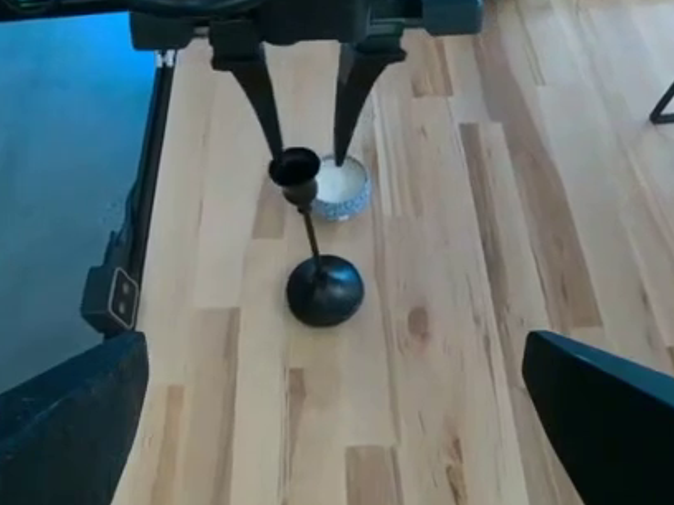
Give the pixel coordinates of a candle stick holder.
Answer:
(316,246)

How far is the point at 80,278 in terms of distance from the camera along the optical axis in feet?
4.774

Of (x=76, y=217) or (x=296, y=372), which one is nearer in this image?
(x=296, y=372)

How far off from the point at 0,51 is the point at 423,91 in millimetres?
1998

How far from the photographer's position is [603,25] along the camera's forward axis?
0.661m

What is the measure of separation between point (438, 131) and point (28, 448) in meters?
0.563

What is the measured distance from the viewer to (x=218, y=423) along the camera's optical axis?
431mm

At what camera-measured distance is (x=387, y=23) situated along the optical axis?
0.291 m

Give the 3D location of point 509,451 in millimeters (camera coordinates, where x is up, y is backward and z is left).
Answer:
(-155, -421, -133)

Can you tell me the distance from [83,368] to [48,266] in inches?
62.99

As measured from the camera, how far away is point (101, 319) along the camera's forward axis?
0.430 m

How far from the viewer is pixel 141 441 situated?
42.4 centimetres

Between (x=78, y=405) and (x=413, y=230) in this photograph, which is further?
(x=413, y=230)

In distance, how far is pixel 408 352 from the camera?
460 millimetres

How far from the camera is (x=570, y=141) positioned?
573 mm

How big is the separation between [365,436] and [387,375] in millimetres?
54

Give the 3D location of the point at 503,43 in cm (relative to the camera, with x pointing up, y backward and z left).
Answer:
(24.7, -64.9, -19.5)

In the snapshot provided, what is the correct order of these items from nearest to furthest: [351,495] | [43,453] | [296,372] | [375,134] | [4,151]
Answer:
[43,453], [351,495], [296,372], [375,134], [4,151]
